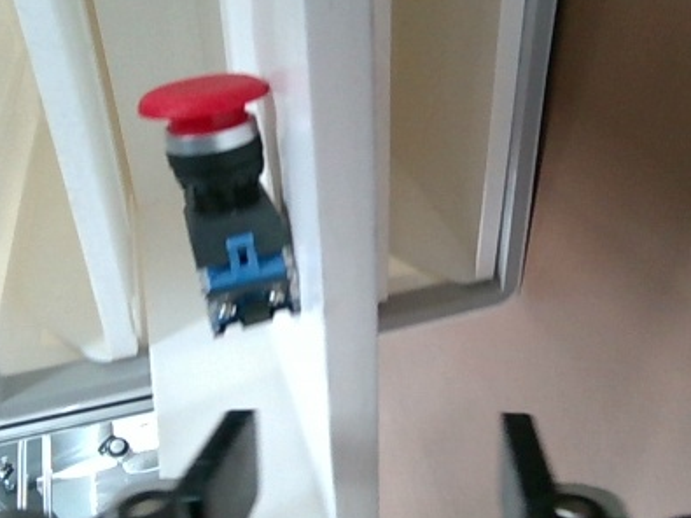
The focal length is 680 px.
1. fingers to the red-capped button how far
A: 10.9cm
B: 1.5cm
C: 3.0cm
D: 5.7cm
A
